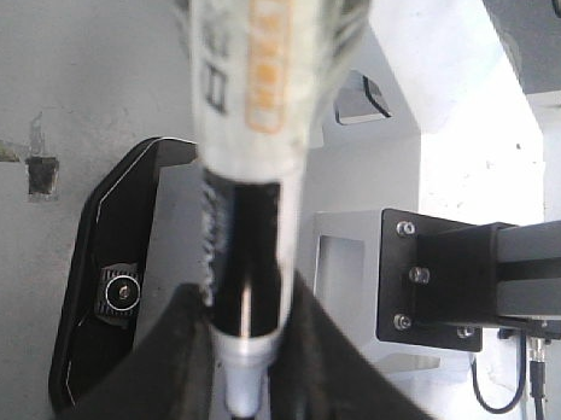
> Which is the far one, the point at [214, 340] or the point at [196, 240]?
the point at [196, 240]
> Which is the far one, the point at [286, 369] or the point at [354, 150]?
the point at [354, 150]
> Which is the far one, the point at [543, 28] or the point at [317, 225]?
the point at [543, 28]
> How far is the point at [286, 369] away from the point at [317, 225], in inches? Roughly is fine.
approx. 18 in
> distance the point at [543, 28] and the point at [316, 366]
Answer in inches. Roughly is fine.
approx. 64 in
